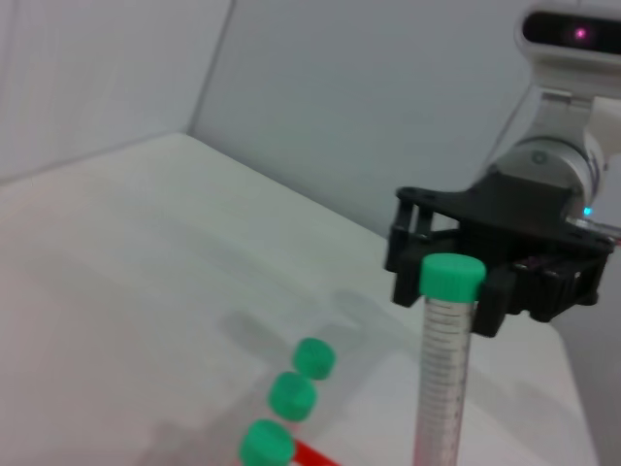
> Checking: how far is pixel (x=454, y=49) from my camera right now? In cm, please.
about 72.6 cm
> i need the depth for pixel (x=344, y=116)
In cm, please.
about 78.2 cm
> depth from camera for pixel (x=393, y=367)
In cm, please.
about 53.4 cm
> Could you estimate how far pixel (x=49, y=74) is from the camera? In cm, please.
about 49.9 cm
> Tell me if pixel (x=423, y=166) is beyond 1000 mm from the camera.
no
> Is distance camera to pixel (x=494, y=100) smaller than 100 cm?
yes
